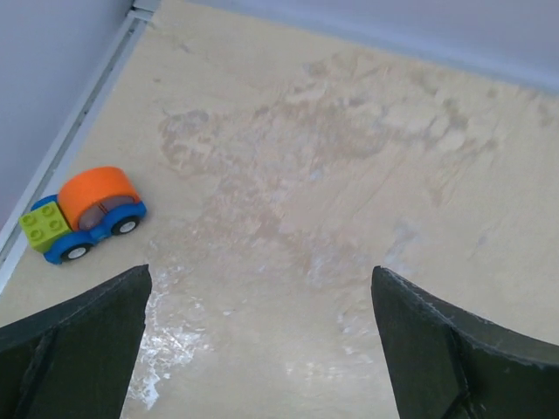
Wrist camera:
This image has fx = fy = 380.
The longest visible dimension of the toy car is 9.4 centimetres.
The toy car measures 5.8 centimetres across.
The toy car has a depth from the camera of 32.2 centimetres.
